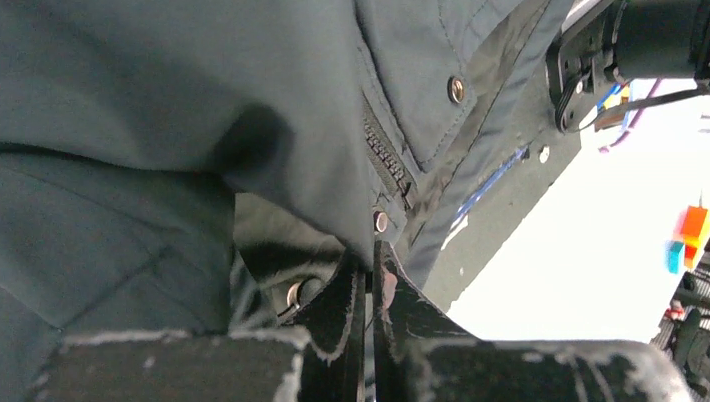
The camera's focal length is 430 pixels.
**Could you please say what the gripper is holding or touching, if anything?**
The gripper's tips appear to be touching the dark grey fabric of a garment.

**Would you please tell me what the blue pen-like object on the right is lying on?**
A dark grey surface

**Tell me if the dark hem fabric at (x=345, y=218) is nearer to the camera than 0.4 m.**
Yep.

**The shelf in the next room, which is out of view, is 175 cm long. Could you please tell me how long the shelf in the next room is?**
The shelf in the next room is 175 cm long.

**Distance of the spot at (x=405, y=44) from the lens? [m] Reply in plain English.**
The spot at (x=405, y=44) lies at roughly 0.189 m from the camera.

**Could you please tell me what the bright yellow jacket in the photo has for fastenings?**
The garment is actually dark grey rather than bright yellow, and it has a zipper and round metal snaps.

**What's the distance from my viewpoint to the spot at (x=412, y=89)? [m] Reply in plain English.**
From the viewpoint of this photo, the spot at (x=412, y=89) is 0.193 m away.

